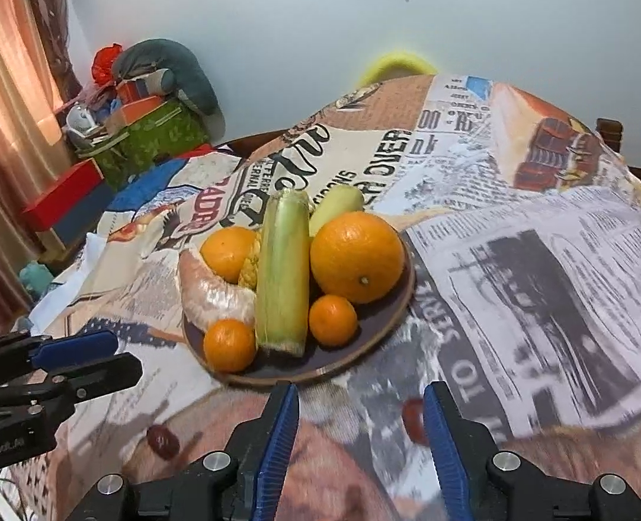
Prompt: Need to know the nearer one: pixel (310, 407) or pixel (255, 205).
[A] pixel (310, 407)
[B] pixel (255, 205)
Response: A

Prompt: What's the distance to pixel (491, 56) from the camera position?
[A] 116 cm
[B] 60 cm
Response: A

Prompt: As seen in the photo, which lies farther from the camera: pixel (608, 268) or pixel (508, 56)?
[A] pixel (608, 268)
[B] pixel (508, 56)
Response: B

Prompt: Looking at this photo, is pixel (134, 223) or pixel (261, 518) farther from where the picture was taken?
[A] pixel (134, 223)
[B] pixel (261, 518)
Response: A

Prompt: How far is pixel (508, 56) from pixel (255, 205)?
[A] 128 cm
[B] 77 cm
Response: A

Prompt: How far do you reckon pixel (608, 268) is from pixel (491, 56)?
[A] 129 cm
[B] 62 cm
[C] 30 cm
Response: A

